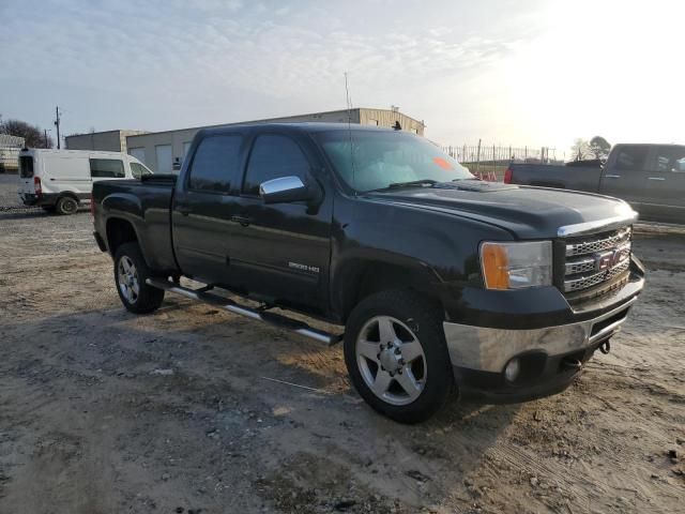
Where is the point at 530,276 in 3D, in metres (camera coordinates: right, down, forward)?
(1.00, 0.11, 2.80)

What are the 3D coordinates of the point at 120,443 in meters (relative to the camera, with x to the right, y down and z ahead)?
(-1.35, 1.13, 3.18)

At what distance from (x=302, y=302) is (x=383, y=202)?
3.60 ft

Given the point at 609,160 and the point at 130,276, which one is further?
the point at 609,160

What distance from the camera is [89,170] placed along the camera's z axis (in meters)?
17.5

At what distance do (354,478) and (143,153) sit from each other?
50.4 m

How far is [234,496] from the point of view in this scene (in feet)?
8.73

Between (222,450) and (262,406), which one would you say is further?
(262,406)

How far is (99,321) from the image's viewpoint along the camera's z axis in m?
5.65

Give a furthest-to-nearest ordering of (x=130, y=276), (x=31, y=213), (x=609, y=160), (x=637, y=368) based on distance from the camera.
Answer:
(x=31, y=213) → (x=609, y=160) → (x=130, y=276) → (x=637, y=368)

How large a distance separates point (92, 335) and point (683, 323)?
581cm

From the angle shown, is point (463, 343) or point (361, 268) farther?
point (361, 268)

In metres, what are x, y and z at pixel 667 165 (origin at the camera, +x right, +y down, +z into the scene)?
(6.26, -1.76, 10.09)

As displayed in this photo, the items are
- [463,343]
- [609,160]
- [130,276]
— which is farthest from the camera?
[609,160]

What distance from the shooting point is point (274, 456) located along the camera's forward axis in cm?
302

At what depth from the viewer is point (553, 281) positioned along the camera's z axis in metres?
2.85

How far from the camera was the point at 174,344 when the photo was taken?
194 inches

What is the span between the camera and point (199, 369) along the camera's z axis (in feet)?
14.1

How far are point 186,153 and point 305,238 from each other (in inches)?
76.0

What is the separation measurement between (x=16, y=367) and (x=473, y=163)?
1360 inches

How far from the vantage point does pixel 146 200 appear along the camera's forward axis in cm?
537

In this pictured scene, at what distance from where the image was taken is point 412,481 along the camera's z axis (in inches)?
109

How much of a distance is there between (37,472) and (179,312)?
122 inches
